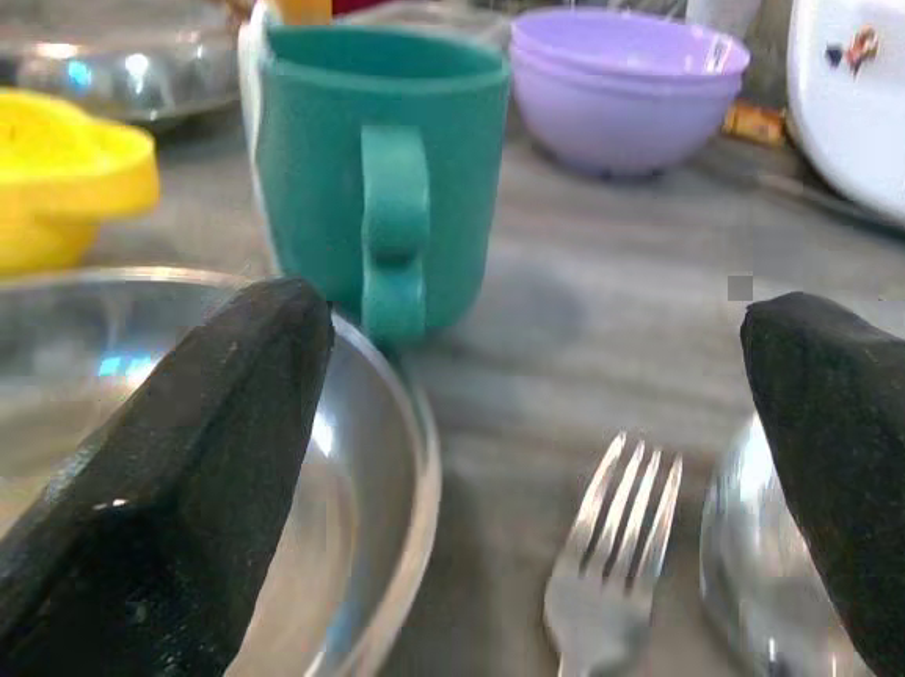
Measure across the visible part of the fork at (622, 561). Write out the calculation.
True size ≈ 2.3 cm
Edge pixels: (562, 548), (660, 570)
Size in pixels = √((660 − 562)² + (570 − 548)²) = 100 px
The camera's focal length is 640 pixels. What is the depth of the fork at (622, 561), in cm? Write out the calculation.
Distance = focal length × true size ÷ size in pixels = 640 × 2.3 ÷ 100 = 14.7 cm
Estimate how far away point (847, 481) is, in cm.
7.2
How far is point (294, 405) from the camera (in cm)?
8.2
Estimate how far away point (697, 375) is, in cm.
22.0
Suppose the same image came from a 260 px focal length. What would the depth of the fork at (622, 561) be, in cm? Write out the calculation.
Distance = focal length × true size ÷ size in pixels = 260 × 2.3 ÷ 100 = 6.0 cm
